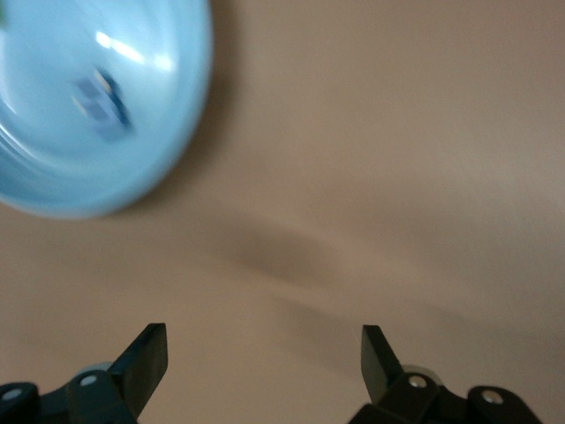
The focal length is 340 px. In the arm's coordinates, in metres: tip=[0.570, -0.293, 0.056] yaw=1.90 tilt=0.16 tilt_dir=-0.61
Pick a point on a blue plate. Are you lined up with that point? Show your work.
Blue plate: pixel (104, 79)
Spot straight below the gripper: (281, 295)
Offset right in the picture ≈ -0.105 m
Offset up in the picture ≈ 0.137 m
Picture right, in the arm's axes = (cos(yaw), sin(yaw)) = (cos(1.90), sin(1.90)) = (-0.323, 0.946)
Picture up, in the arm's axes = (-sin(yaw), cos(yaw)) = (-0.946, -0.323)
Move = offset right * picture right + offset up * picture up = -0.105 * (-0.323, 0.946) + 0.137 * (-0.946, -0.323) = (-0.096, -0.144) m
Goal = tip + move = (0.570, -0.293) + (-0.096, -0.144) = (0.474, -0.437) m
Distance to move = sqrt((-0.096)^2 + (-0.144)^2) = 0.173 m
Lined up (within 0.02 m)? 0.173 >= 0.02, so no
